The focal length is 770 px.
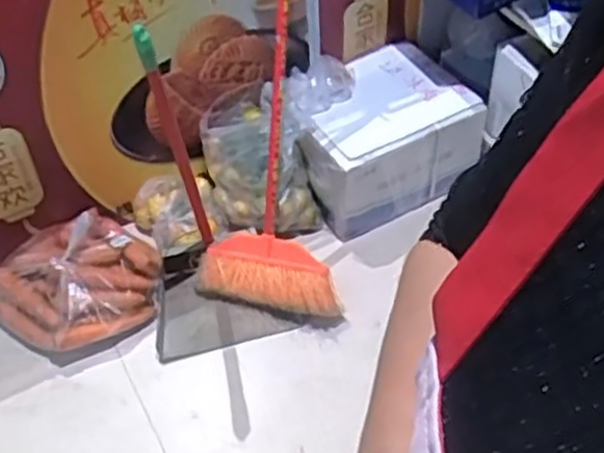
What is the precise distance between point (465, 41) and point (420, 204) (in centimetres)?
39.8

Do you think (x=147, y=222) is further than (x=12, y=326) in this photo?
Yes

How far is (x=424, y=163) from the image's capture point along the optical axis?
5.857ft

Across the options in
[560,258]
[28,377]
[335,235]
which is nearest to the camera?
[560,258]

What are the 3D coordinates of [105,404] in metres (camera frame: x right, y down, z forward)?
(-0.407, 0.370, 1.605)

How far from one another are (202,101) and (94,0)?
40.0cm

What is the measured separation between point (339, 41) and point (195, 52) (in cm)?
35.0

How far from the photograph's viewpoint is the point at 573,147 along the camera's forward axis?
22.8 centimetres

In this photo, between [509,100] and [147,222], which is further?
[147,222]

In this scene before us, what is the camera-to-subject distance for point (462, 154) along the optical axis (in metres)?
1.789

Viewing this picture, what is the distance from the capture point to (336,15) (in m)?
1.776

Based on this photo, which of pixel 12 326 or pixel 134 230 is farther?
pixel 134 230

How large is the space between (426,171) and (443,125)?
0.422 feet

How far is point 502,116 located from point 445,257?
141.4cm

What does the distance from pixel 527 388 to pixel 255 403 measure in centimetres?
141.7

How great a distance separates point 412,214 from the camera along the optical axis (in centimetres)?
189.6

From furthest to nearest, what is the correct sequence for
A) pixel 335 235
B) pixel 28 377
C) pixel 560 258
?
pixel 335 235
pixel 28 377
pixel 560 258

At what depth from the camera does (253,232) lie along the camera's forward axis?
179.6 cm

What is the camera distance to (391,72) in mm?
1831

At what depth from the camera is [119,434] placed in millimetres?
1547

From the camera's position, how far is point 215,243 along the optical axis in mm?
1769

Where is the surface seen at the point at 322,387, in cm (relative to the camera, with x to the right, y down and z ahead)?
(4.3, 33.4, 160.5)

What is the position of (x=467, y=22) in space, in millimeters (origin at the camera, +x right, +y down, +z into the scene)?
(370, -458, 1727)
